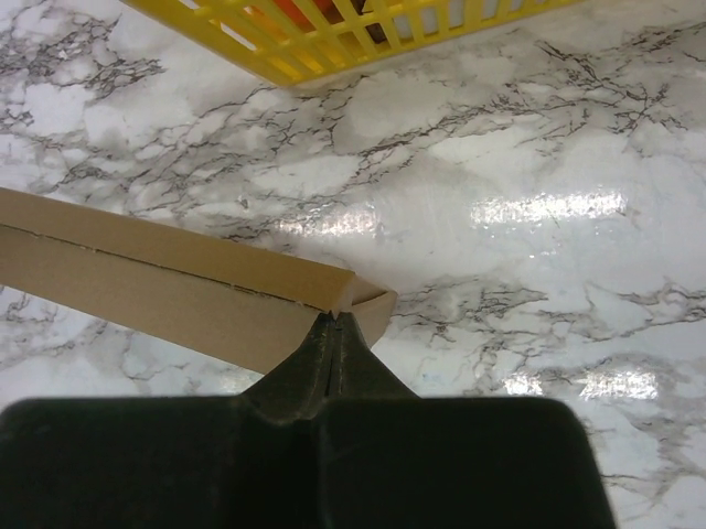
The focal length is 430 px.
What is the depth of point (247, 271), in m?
0.160
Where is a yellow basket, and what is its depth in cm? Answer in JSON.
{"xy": [285, 49], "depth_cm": 22.7}
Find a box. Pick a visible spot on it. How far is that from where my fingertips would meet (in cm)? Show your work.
Where the fingertips would meet: at (338, 324), depth ≈ 14.9 cm
Box: at (234, 302), depth ≈ 16.3 cm
Forward = object depth − fingertip depth = 16.3 − 14.9 = 1.4 cm
Right of the fingertips ≈ -4.0 cm
Down from the fingertips ≈ -0.6 cm
Distance = √(forward² + right² + down²) = √(1.4² + (-4.0)² + (-0.6)²) = 4.3 cm
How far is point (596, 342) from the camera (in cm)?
25.9
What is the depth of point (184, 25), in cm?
18.6
